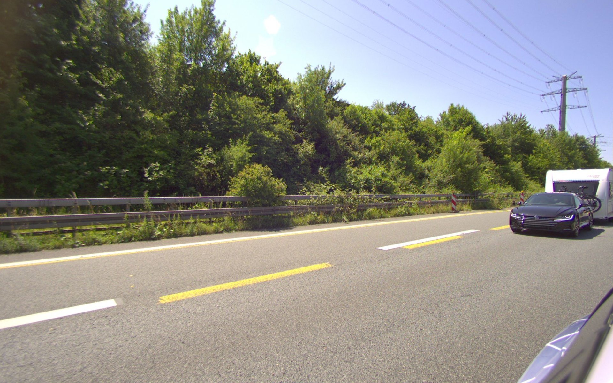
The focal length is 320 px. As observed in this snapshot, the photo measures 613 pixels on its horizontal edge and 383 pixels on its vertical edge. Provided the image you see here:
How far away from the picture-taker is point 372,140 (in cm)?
2387

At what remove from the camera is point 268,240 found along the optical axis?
9.17 m

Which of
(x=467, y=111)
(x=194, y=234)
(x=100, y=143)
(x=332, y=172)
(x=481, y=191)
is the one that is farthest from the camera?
(x=467, y=111)

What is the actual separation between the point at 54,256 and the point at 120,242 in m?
1.85

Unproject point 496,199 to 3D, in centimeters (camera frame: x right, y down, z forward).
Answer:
(1659, 97, 2704)

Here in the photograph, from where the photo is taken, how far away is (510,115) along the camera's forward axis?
60.4 metres

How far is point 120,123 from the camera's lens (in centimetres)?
1500

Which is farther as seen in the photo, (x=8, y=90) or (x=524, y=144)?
(x=524, y=144)

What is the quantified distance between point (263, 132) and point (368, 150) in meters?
9.34

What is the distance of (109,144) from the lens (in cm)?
1349

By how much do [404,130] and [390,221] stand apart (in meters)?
18.6

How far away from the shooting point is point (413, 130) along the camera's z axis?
30.6 meters

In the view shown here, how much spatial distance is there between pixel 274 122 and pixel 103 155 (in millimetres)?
9306

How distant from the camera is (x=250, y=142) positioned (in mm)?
16720

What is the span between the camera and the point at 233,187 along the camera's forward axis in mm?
12673

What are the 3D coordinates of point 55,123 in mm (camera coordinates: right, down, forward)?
(-8944, -2233, 11463)

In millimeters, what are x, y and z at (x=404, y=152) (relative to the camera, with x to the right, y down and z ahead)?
(8246, -2743, 25695)

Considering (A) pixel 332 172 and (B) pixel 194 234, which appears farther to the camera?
(A) pixel 332 172

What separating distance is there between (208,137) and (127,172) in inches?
163

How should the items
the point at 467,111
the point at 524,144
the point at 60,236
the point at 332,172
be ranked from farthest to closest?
the point at 524,144 > the point at 467,111 > the point at 332,172 > the point at 60,236

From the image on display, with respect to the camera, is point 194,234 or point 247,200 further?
point 247,200

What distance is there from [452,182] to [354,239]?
21.4 meters

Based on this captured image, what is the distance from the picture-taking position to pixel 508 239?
30.7 feet
